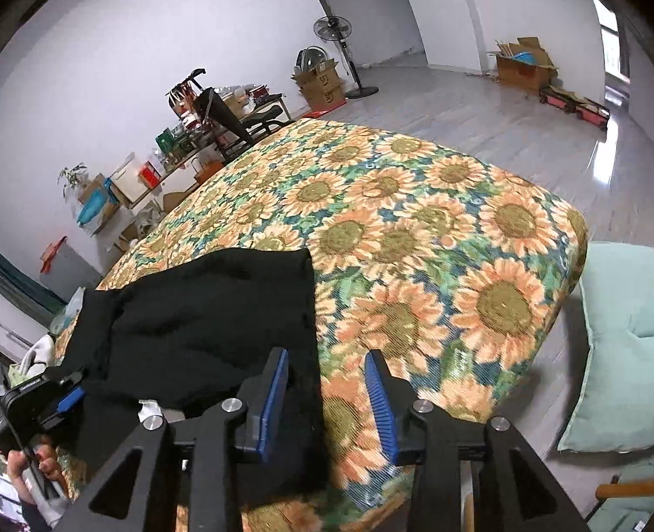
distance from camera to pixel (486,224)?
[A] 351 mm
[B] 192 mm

[B]

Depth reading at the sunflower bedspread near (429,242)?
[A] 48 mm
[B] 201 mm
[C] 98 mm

[B]

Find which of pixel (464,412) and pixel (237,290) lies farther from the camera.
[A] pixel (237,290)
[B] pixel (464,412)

[A]

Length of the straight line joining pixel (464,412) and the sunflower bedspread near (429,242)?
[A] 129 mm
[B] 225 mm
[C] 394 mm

[A]

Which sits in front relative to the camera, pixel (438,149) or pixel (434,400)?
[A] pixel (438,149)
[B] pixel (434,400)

[B]

